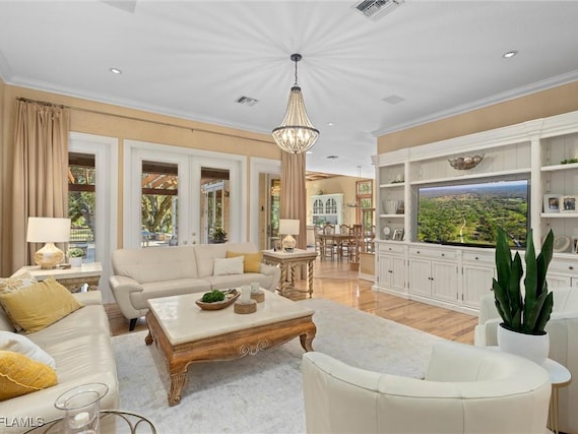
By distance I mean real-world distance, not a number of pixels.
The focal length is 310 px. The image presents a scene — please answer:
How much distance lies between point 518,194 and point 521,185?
114mm

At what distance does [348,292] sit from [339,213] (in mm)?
7468

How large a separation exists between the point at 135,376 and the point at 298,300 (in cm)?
270

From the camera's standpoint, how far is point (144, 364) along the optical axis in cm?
269

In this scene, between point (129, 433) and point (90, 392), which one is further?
point (129, 433)

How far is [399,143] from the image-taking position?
5.34m

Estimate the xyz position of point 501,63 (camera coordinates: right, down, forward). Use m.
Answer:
(2.20, -1.59, 3.17)

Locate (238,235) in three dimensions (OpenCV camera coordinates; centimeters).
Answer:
(-91, 33, 570)

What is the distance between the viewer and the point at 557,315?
1.73 metres

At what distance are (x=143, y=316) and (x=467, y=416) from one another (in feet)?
12.1

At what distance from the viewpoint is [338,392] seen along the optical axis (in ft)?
2.98

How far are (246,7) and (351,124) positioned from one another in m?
3.26

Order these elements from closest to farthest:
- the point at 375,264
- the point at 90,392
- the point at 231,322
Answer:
the point at 90,392, the point at 231,322, the point at 375,264

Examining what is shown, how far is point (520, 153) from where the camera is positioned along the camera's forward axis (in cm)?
381

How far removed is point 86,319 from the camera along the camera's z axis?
2.50 meters

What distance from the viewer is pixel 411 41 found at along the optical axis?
112 inches

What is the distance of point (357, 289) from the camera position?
545cm

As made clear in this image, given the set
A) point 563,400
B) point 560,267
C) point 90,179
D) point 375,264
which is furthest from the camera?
point 375,264

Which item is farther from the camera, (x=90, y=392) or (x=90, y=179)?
(x=90, y=179)

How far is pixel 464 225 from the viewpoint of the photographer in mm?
4286

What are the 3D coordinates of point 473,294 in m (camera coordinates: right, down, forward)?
(2.42, 1.01, 4.00)

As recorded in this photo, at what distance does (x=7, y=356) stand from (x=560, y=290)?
3201mm

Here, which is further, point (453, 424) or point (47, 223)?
point (47, 223)
